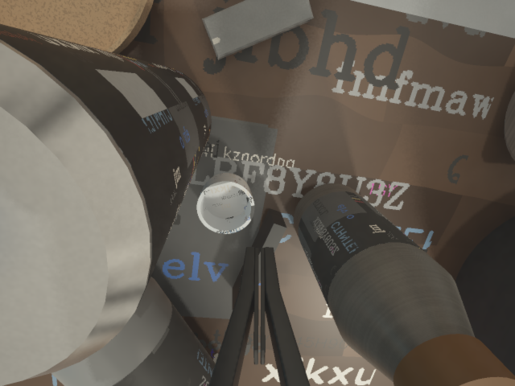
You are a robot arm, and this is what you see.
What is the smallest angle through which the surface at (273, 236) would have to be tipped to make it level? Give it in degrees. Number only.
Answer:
1
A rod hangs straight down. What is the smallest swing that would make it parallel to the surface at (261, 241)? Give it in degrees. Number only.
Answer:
2
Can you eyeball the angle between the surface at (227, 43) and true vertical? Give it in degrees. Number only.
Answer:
90
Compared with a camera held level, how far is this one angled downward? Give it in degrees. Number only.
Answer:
68
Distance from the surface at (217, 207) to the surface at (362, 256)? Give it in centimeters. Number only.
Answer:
9.2
